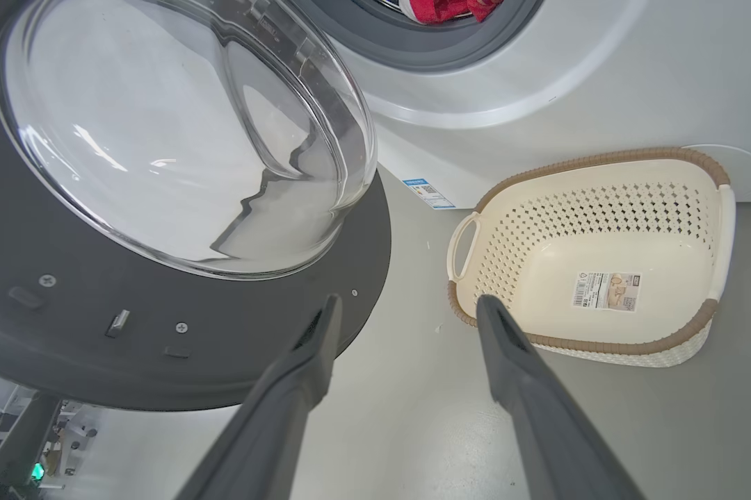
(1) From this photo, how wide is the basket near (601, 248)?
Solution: It's about 30 cm across.
